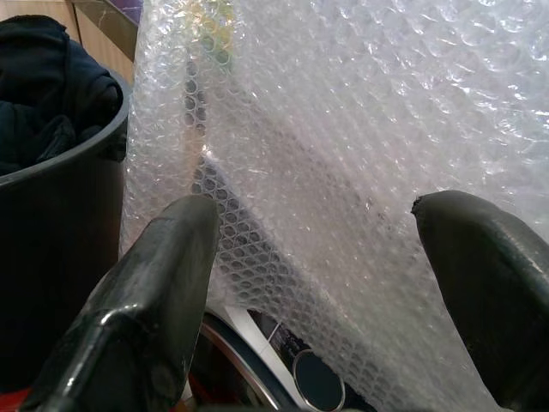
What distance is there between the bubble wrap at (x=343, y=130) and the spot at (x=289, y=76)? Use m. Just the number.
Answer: 0.040
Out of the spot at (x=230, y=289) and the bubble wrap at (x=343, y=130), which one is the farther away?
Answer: spot at (x=230, y=289)
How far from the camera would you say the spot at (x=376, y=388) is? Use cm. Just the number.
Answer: 19.0
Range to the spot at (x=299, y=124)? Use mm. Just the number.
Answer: 164
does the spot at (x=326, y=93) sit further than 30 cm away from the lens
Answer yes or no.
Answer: no
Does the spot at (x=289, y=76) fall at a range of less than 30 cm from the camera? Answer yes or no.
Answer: yes
